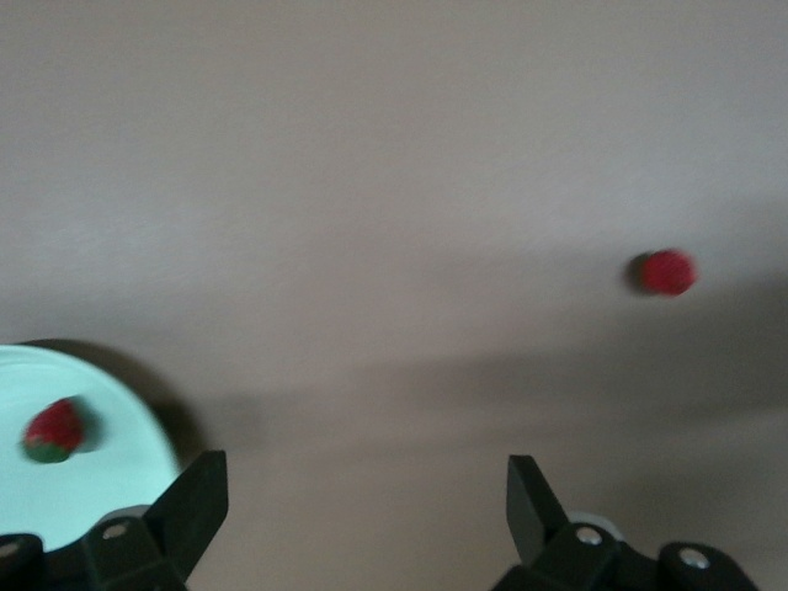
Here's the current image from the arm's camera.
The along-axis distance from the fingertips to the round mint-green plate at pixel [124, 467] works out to 13.5 cm.
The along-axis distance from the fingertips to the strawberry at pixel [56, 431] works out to 11.2 cm.
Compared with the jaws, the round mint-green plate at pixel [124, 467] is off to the left.
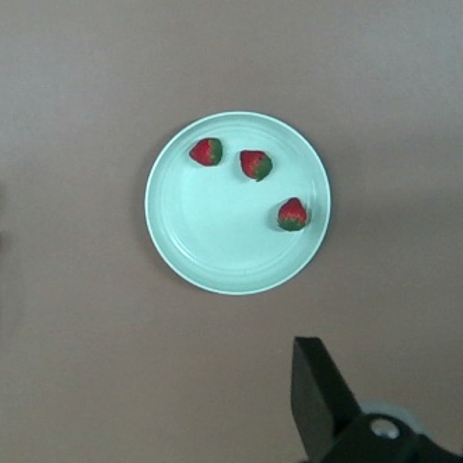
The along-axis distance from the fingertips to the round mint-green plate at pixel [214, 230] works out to 43.5 cm.
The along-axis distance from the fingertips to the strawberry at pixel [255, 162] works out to 41.4 cm.
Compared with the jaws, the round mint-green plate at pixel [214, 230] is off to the right.
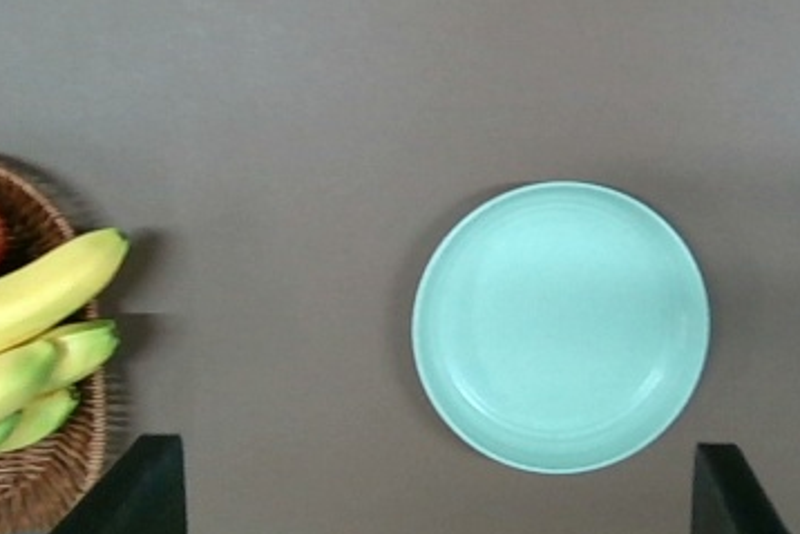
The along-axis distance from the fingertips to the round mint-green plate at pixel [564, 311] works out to 42.8 cm.
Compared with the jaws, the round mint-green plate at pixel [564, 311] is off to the right.
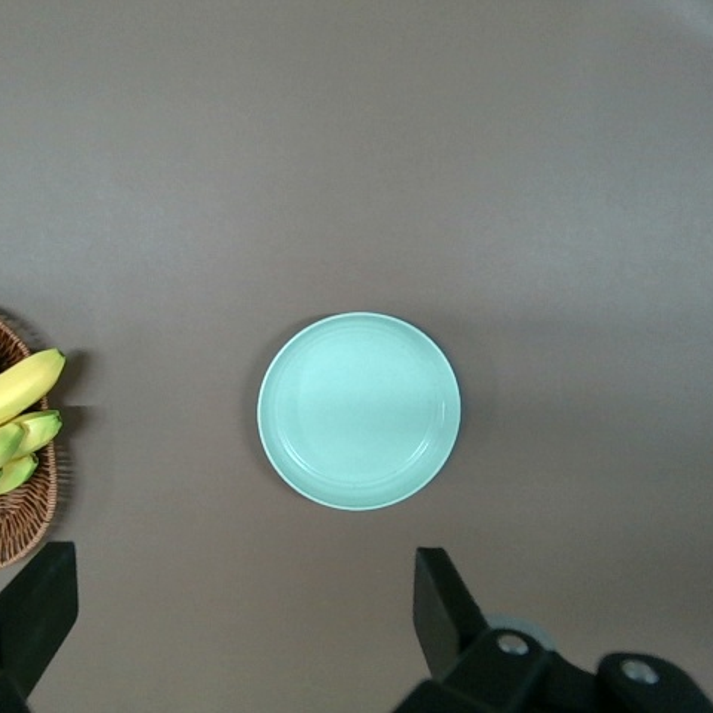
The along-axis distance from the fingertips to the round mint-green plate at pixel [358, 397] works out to 41.6 cm.
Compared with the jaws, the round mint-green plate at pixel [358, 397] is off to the right.
